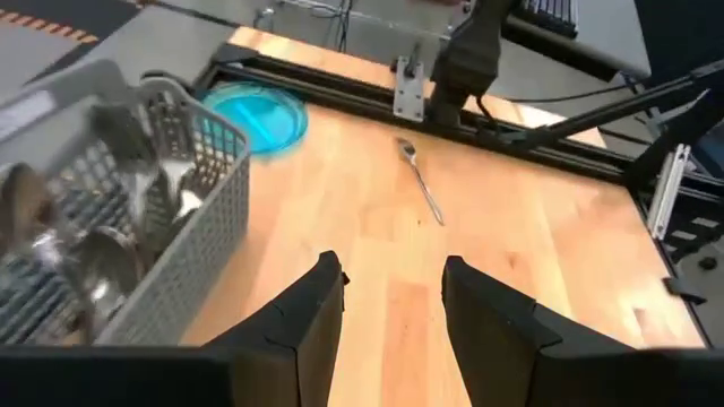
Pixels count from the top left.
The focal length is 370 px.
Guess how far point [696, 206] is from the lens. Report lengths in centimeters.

Looks like 64.7 centimeters.

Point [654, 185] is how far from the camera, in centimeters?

Point [654, 185] sits about 60.9 centimeters away.

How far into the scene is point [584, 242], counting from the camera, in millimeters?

About 530 millimeters from the camera.

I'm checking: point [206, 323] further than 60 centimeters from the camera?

No.

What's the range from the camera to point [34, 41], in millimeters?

I'd say 1680 millimeters.

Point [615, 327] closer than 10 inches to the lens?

No.

